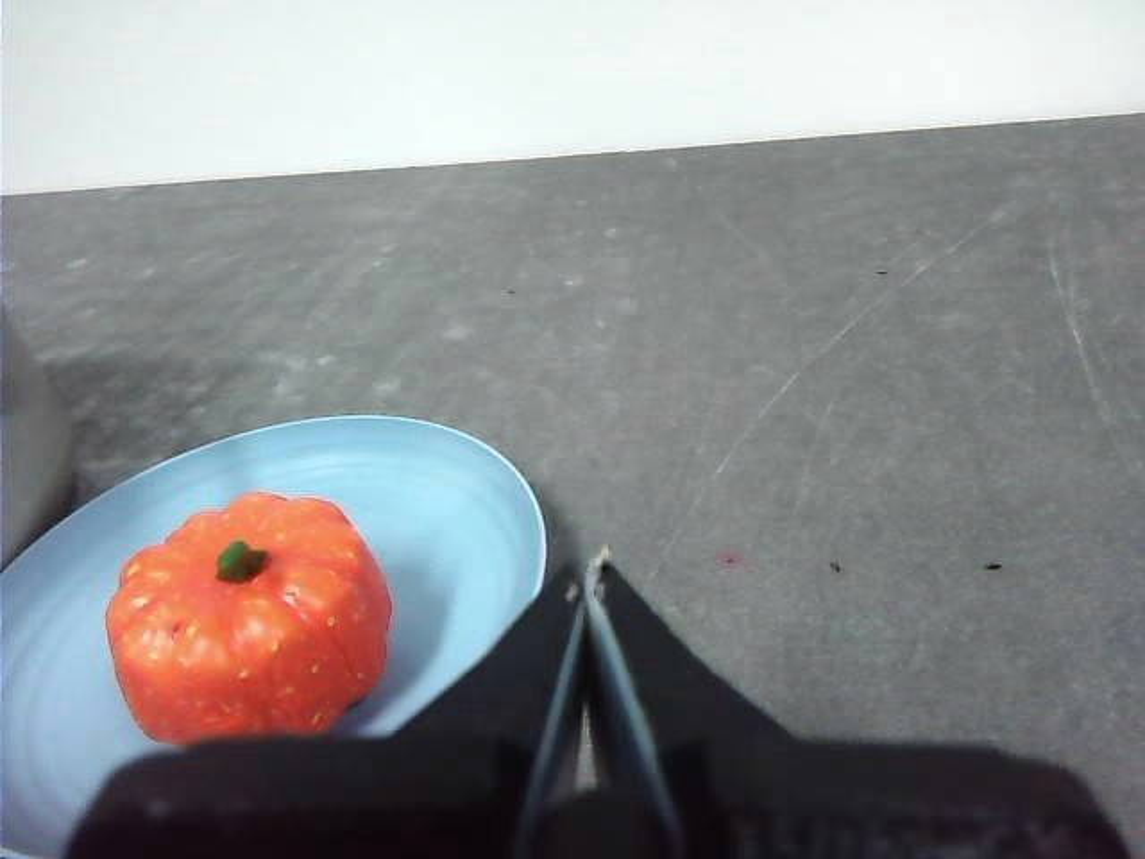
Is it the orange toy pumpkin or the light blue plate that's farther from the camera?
light blue plate

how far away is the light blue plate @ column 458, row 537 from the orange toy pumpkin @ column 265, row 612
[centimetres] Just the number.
10.1

